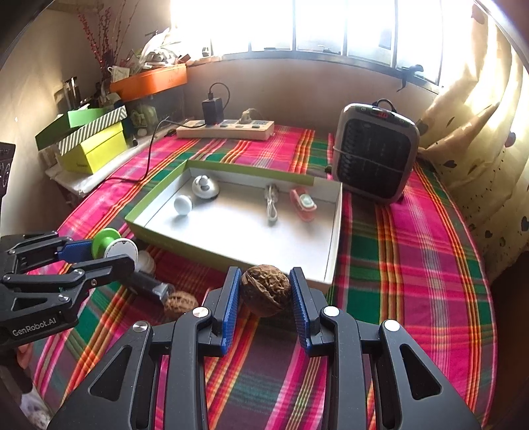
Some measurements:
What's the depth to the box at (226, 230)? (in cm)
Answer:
Close to 24 centimetres.
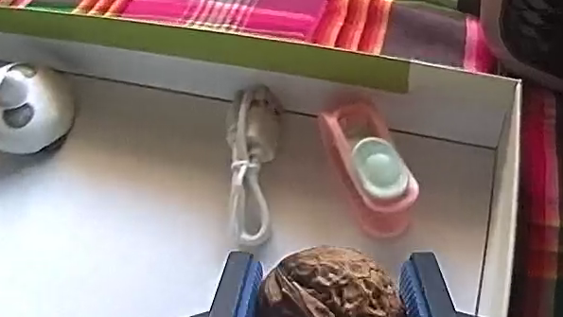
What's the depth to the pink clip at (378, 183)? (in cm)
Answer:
Close to 17 centimetres.
